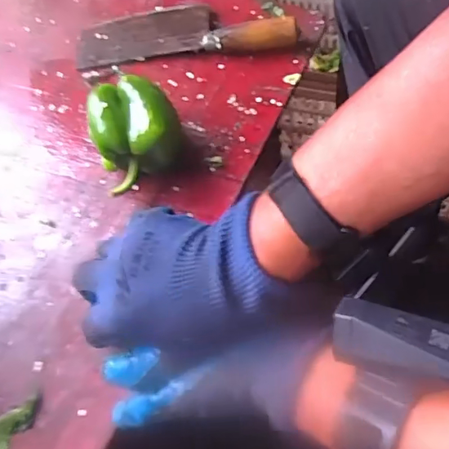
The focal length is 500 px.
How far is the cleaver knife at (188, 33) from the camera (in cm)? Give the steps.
Edges: (76, 46), (296, 20)
True size parallel to the image plane ≈ 24.6 cm
Size in pixels = √((296 − 76)² + (46 − 20)²) = 222 px
Distance = focal length × true size / size in pixels = 500 × 24.6 / 222 = 55.4 cm
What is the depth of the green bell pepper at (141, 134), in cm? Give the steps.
Edges: (121, 72), (161, 173)
True size parallel to the image plane ≈ 9.7 cm
Size in pixels = √((161 − 121)² + (173 − 72)²) = 109 px
Distance = focal length × true size / size in pixels = 500 × 9.7 / 109 = 44.5 cm
